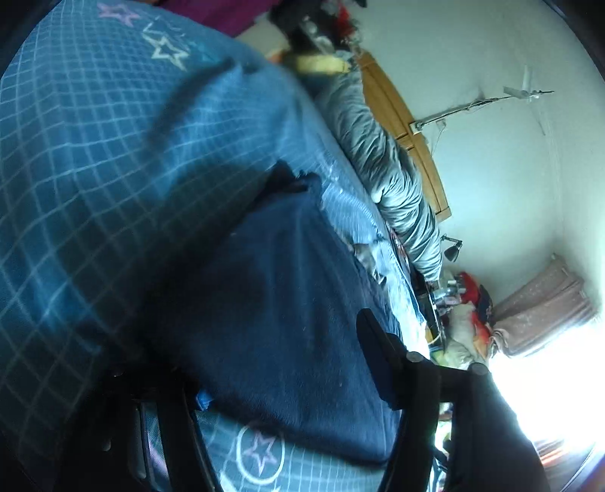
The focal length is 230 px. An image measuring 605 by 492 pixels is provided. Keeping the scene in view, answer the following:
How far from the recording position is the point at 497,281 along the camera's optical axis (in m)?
1.971

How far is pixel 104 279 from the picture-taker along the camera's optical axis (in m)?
0.075

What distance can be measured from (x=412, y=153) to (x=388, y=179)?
2.609 feet

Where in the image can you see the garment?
(272, 302)

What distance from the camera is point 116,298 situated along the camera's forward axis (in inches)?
3.06

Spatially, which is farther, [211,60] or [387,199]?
[387,199]

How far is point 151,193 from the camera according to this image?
0.110 meters

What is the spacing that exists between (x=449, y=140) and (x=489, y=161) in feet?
1.528

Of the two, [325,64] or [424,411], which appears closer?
[424,411]

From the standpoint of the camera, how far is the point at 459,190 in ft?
5.483

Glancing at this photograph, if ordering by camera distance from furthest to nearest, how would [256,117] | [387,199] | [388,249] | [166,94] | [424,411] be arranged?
[387,199], [388,249], [256,117], [166,94], [424,411]

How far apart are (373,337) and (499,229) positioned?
256.7cm

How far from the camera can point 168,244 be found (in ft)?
0.375

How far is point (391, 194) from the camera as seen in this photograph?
1.155 metres

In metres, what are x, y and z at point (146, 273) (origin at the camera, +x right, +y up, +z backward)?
(-0.077, -0.011, -0.097)

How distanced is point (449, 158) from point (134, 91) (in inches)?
83.35

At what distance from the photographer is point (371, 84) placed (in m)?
1.391

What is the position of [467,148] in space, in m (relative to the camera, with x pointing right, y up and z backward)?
(1.429, 0.883, -1.467)

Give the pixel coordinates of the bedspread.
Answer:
(76, 170)
